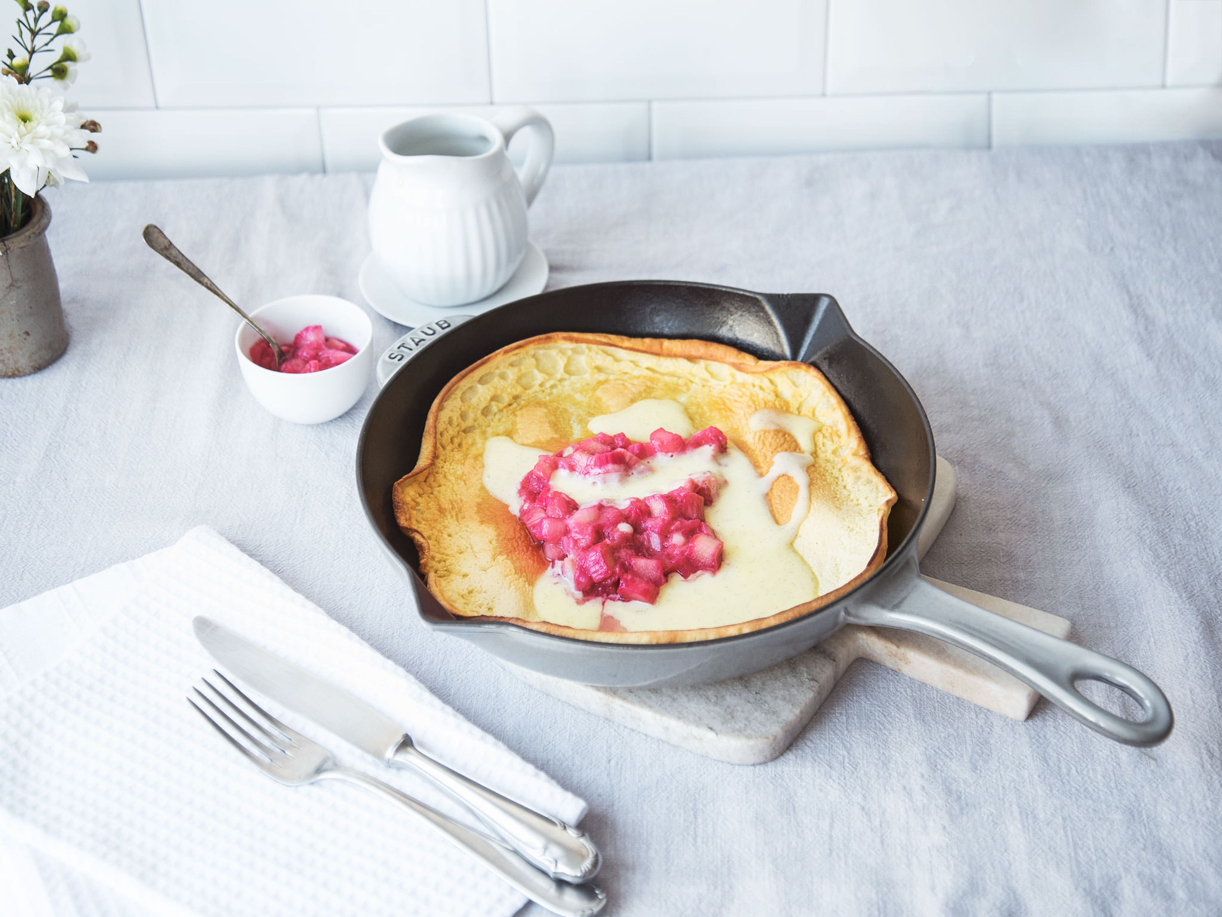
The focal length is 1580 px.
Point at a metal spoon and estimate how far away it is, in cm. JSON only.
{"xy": [202, 280], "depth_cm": 85.0}
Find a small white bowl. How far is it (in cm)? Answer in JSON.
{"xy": [308, 385], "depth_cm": 82.6}
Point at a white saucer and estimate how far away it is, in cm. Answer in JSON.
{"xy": [430, 313], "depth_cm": 91.7}
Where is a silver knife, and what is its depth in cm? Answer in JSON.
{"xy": [401, 752], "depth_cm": 66.5}
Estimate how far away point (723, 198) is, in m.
1.036
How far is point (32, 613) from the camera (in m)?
0.730
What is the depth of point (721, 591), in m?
0.713
